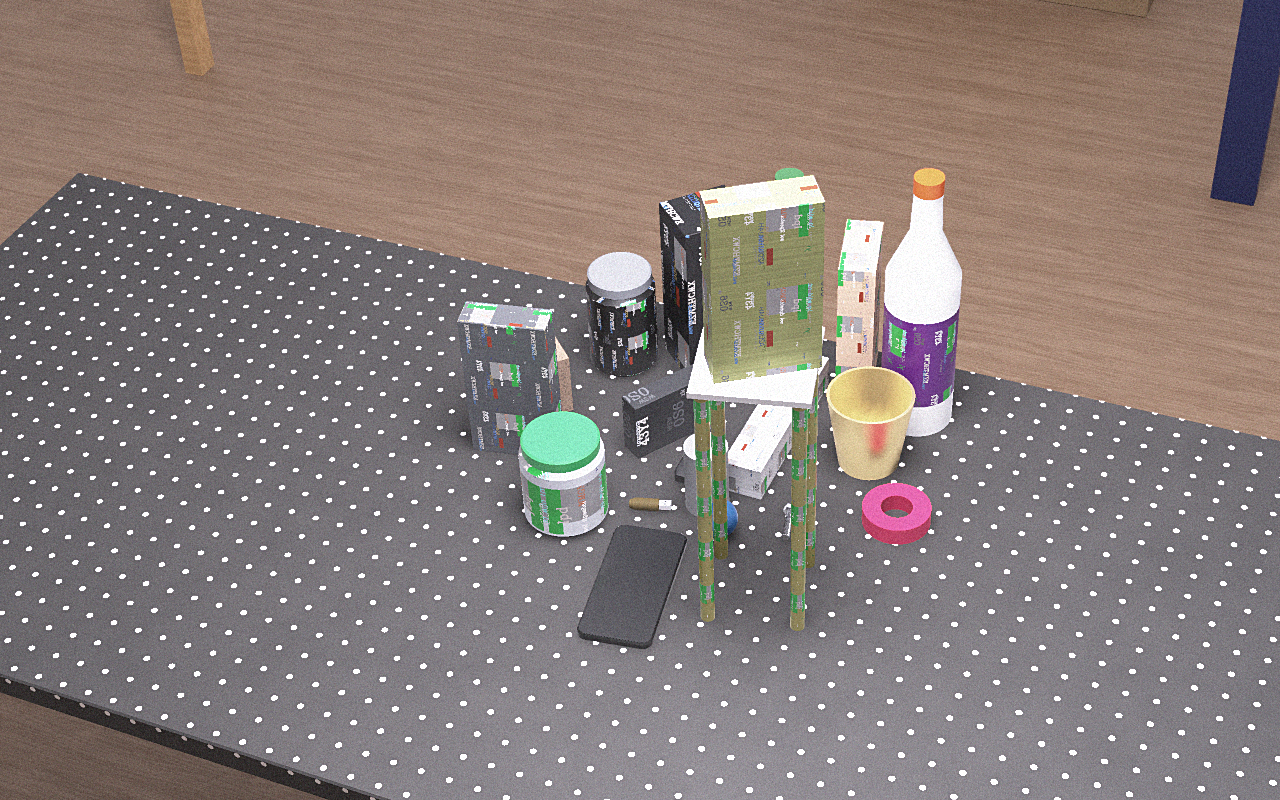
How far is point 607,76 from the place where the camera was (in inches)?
162.17

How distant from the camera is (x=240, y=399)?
87.00 inches

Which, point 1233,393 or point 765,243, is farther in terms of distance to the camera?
point 1233,393

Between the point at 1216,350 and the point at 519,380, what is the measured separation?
1.72m

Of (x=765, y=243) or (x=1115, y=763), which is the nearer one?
(x=765, y=243)

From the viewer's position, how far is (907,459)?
209.0 centimetres

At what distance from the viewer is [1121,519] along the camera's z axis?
201.0 cm

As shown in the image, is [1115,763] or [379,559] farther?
[379,559]

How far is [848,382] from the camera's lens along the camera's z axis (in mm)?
2069

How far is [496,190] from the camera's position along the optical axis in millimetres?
3827

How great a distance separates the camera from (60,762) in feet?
9.23

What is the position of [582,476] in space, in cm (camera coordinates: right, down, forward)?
(-5.6, 7.5, 197.2)

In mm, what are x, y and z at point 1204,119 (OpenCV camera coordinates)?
(1090, -542, 3906)

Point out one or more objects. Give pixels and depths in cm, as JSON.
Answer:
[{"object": "cup", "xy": [869, 420], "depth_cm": 209.9}]

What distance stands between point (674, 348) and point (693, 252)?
0.525ft

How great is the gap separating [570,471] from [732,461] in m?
0.18

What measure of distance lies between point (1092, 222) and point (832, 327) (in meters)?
0.56

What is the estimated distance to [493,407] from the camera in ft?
6.84
